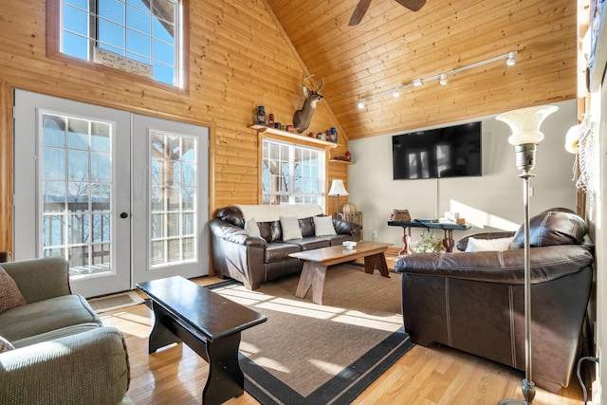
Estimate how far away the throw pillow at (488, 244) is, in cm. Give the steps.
Edge pixels: (467, 244), (510, 244)
Physical span ≈ 31.1 cm
Apparent span = 510 - 467 = 43 px
Focal length ≈ 290 px
Distance from the camera = focal length * physical span / apparent span = 290 * 31.1 / 43 = 209.7 cm
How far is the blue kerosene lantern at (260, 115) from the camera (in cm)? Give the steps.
Edge pixels: (260, 105), (261, 125)
Physical span ≈ 31.0 cm
Apparent span = sqrt((261 - 260)^2 + (125 - 105)^2) = 20 px
Distance from the camera = focal length * physical span / apparent span = 290 * 31.0 / 20 = 449.5 cm
